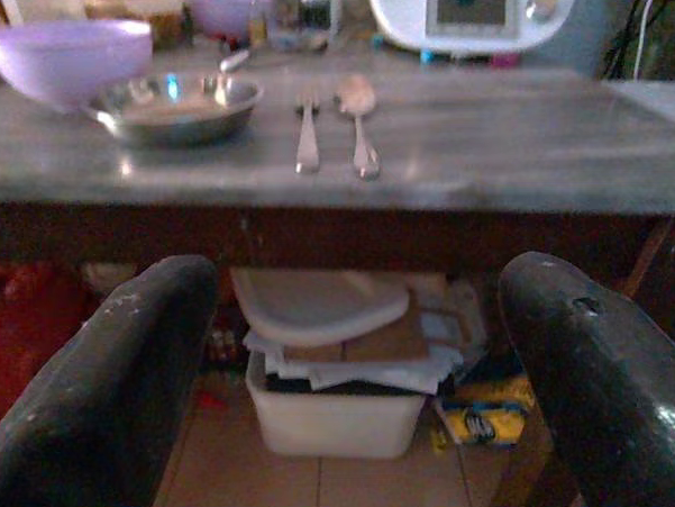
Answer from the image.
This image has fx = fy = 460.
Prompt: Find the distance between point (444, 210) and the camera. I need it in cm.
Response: 30.5 centimeters.

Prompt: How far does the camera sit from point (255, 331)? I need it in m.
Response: 0.766 meters.

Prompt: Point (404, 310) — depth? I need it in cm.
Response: 79.7 centimeters.

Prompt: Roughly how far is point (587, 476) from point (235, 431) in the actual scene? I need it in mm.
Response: 915 millimeters.

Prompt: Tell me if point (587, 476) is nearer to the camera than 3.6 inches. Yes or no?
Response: Yes.

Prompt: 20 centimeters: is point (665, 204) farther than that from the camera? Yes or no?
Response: Yes.

